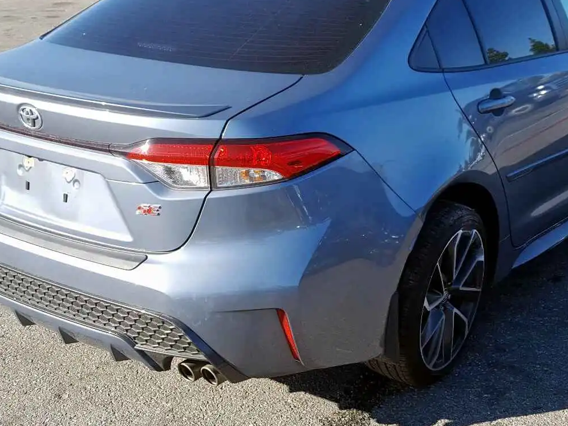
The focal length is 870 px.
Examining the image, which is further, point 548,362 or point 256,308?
point 548,362

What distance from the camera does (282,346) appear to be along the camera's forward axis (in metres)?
2.78

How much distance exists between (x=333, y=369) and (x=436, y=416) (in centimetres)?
50

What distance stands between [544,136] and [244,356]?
172 cm

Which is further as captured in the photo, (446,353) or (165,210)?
(446,353)

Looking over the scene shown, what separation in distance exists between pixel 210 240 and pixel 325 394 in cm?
99

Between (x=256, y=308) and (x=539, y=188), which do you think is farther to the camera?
(x=539, y=188)

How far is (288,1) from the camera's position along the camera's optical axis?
3.33 metres

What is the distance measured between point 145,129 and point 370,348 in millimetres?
1066

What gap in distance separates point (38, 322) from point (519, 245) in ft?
6.50

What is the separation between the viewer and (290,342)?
2775mm

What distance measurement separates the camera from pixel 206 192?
264cm

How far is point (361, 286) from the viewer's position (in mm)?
2832

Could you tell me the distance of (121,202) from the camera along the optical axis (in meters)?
2.74

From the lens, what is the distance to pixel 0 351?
3729 millimetres

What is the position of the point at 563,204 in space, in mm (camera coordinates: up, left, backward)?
(39, -1297, -3968)

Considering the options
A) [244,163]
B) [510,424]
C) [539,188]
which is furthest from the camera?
[539,188]

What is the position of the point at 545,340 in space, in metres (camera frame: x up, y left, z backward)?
(-0.54, -1.11, -3.66)

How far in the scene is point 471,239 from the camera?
3.32m

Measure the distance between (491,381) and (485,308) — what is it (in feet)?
1.99

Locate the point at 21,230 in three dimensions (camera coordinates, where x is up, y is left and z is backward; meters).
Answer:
(-0.06, 0.89, -3.03)

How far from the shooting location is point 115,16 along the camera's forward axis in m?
3.54

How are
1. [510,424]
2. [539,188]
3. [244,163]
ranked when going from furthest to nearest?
[539,188], [510,424], [244,163]
